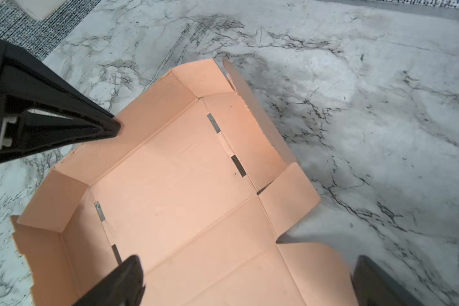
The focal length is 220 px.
the box located at (183, 194) axial distance ahead of gripper:
11.2 cm
the box located at (183, 194) left or right of hand:
left
